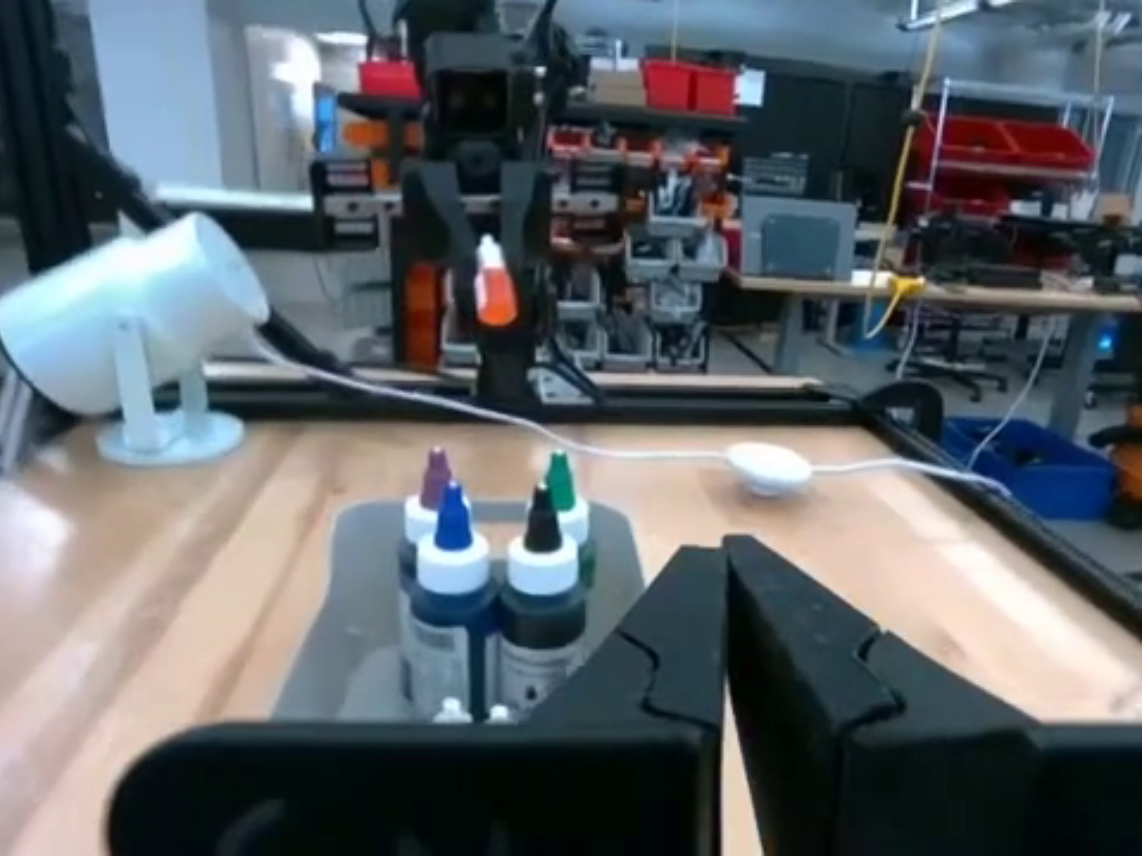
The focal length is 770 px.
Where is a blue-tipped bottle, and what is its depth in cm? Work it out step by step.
Position in the image: (455, 640)
Opposite edges: (452, 483), (452, 697)
Span in the image = 697 - 483 = 214 px
Actual span ≈ 8.4 cm
Depth = focal length * actual span / span in the image = 770 * 8.4 / 214 = 30.2 cm
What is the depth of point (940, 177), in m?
3.726
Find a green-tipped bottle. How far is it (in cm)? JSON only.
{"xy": [572, 502], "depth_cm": 32.3}
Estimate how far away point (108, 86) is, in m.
4.102
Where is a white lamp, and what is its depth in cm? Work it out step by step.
Position in the image: (110, 324)
Opposite edges: (97, 249), (202, 459)
Span in the image = sqrt((202 - 97)^2 + (459 - 249)^2) = 235 px
Actual span ≈ 16.8 cm
Depth = focal length * actual span / span in the image = 770 * 16.8 / 235 = 55.0 cm
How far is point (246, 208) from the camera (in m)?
3.307
